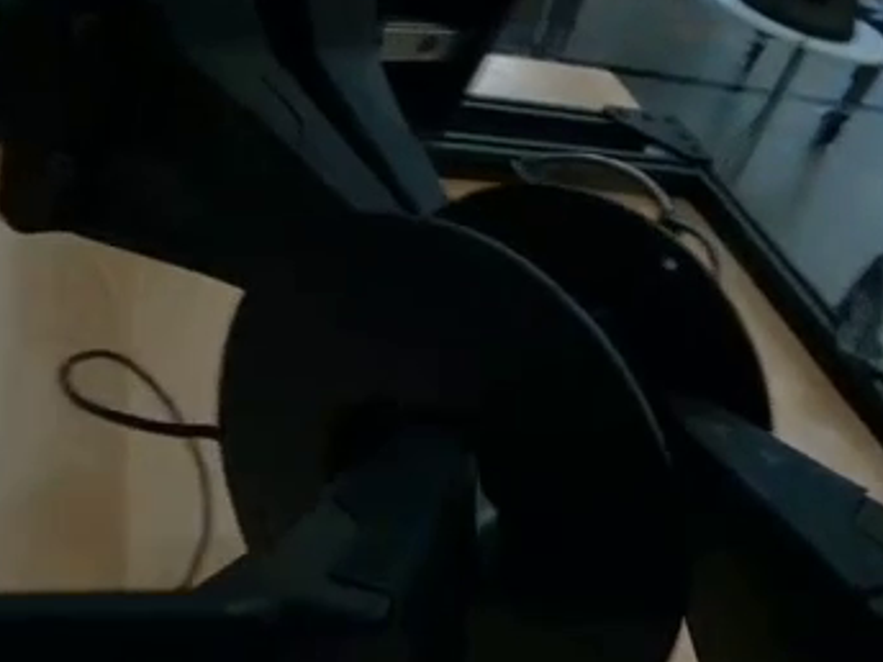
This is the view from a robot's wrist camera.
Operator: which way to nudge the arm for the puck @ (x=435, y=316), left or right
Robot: left
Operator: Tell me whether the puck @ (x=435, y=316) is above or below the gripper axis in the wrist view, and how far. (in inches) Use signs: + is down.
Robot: -0.8
